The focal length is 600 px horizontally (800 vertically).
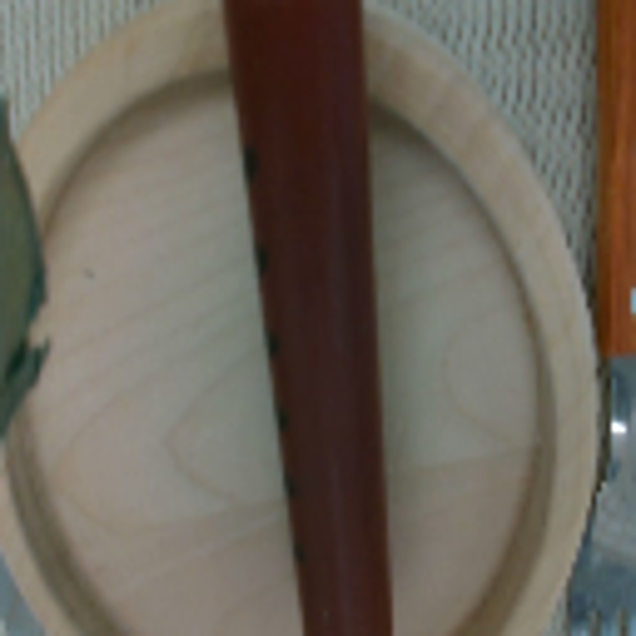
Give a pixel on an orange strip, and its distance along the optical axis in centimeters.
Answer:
(618, 176), 10.3 centimeters

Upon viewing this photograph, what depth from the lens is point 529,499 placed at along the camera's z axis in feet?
0.40

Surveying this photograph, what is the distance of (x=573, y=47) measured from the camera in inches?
4.14

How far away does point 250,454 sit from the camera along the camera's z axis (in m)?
0.13

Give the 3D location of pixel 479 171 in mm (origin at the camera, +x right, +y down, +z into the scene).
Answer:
(27, -19, 102)

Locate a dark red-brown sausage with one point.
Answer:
(310, 300)

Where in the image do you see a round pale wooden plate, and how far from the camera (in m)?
(151,375), 0.124 m

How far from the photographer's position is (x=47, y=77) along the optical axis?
11.4cm

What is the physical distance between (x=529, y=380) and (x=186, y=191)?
0.232 feet

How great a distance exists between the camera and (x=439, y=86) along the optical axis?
9.8cm

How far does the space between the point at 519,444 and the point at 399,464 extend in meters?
0.02

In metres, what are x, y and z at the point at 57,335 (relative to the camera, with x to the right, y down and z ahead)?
(-0.052, 0.002, 0.121)

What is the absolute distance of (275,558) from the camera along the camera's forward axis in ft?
0.44

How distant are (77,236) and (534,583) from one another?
102 mm

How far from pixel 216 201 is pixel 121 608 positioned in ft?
0.24

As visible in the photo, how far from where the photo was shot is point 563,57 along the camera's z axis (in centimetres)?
10.6

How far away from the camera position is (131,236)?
116mm
